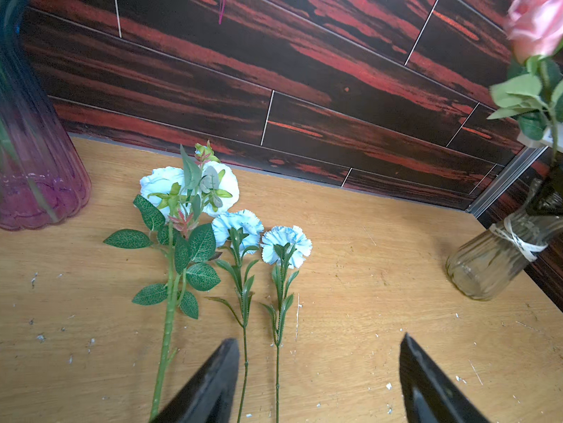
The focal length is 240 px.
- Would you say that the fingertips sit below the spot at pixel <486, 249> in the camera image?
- Yes.
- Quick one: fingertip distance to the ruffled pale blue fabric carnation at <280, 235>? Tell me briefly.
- approx 243mm
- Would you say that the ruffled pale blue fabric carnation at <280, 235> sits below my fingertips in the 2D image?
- No.
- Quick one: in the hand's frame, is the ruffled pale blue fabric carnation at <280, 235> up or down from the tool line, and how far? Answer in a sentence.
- It's 88mm down in the gripper's frame.
